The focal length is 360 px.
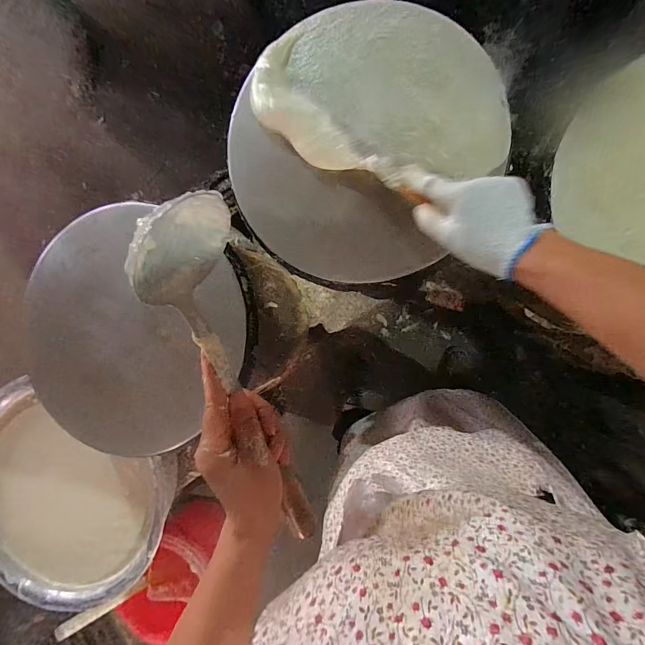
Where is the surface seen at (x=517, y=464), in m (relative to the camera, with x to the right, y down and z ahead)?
(0.252, 0.182, 0.459)

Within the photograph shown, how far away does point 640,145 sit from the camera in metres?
0.426

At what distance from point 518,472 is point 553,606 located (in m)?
0.305

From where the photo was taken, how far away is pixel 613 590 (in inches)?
7.00

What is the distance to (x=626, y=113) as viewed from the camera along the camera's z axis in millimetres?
427

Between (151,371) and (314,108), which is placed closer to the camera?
(314,108)

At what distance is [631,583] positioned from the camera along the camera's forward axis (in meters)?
0.180

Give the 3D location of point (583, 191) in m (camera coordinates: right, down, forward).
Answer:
(0.338, -0.169, 0.450)

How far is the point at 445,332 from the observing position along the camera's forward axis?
1.329 meters

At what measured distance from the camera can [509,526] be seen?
0.222 m

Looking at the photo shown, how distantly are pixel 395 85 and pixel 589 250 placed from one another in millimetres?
329

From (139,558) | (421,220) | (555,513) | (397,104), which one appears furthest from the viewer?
(139,558)

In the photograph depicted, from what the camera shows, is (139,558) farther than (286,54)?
Yes

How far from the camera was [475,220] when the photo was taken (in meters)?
0.362

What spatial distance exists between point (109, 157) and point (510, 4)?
1.733 metres

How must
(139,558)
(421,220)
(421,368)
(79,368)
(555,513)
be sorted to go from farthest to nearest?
(421,368)
(139,558)
(79,368)
(421,220)
(555,513)

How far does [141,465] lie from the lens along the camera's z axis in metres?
0.733

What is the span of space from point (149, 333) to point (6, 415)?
482 millimetres

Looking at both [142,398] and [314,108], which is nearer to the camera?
[314,108]

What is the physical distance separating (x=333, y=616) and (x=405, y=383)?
1244 millimetres

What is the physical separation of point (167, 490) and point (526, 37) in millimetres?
1180

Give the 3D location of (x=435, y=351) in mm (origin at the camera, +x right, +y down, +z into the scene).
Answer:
(433, 108, 1365)

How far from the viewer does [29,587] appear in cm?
76.5
